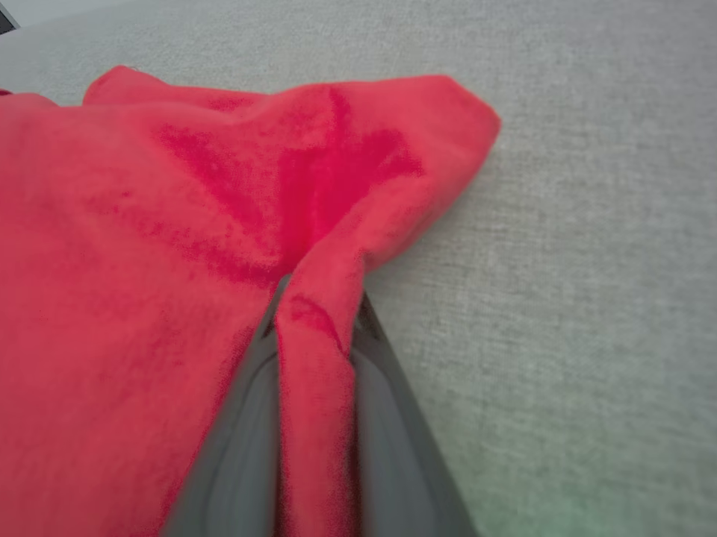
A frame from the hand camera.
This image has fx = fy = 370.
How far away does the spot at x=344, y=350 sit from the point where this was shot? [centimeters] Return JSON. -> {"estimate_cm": 7.7}
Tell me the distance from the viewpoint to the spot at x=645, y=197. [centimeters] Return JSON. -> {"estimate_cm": 10.2}
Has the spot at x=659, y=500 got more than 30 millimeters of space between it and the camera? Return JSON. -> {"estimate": true}
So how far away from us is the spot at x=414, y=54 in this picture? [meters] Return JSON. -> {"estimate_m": 0.155}
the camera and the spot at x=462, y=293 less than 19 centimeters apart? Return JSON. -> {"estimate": true}
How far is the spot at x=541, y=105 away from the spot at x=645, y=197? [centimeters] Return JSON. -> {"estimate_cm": 4.6}
